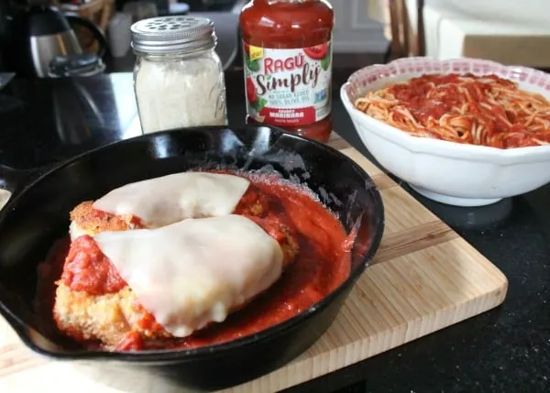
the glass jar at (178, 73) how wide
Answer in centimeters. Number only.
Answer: 7.7
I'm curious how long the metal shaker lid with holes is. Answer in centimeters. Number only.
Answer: 6.9
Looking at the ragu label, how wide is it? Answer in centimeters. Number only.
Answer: 7.6
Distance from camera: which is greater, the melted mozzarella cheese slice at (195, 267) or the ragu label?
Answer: ragu label
